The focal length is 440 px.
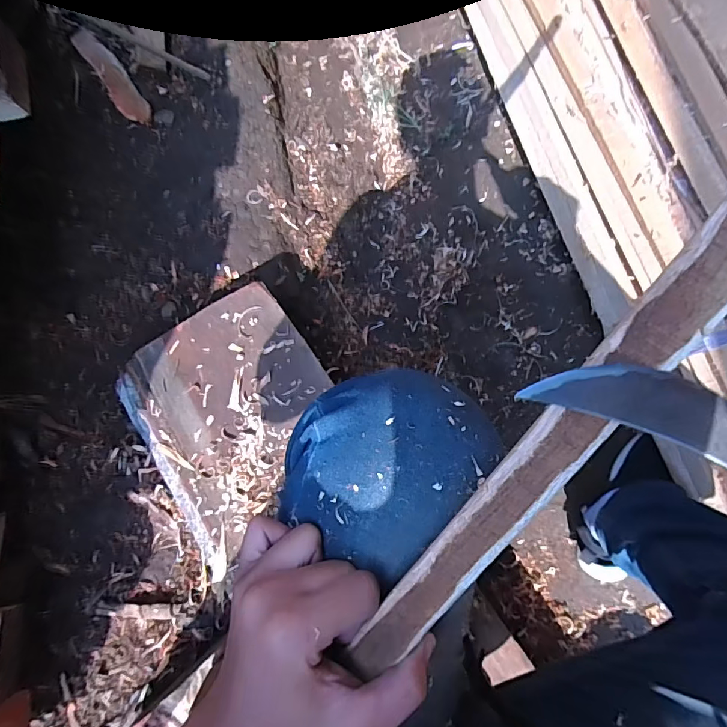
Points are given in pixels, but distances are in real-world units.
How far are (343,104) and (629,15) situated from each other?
0.597 m

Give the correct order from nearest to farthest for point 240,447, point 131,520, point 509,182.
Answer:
point 240,447 < point 131,520 < point 509,182

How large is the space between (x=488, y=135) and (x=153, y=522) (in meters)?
0.963

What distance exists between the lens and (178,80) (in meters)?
0.930

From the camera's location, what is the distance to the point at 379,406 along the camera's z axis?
25.2 cm

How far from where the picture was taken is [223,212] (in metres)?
0.892

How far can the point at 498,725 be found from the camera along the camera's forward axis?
37.3cm

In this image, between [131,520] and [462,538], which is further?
[131,520]

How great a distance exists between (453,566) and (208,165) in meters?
0.933

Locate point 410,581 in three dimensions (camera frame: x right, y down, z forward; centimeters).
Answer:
(2.3, 10.5, 21.3)

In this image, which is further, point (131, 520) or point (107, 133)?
point (107, 133)

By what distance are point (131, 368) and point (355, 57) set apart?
86.1cm

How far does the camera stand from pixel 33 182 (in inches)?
33.68

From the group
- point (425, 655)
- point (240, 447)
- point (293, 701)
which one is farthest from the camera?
point (240, 447)

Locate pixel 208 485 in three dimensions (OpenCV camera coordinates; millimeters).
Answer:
(-245, 192, 700)

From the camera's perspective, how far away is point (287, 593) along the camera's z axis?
0.216m

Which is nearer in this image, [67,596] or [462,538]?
[462,538]

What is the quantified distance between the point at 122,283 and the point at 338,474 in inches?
31.21

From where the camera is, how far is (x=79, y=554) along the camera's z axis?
75.3 cm

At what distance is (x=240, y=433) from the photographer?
709 mm

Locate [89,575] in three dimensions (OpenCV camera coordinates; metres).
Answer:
(-0.469, 0.363, 0.760)

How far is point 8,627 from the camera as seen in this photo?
0.633 metres

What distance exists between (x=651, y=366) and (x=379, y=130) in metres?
0.986
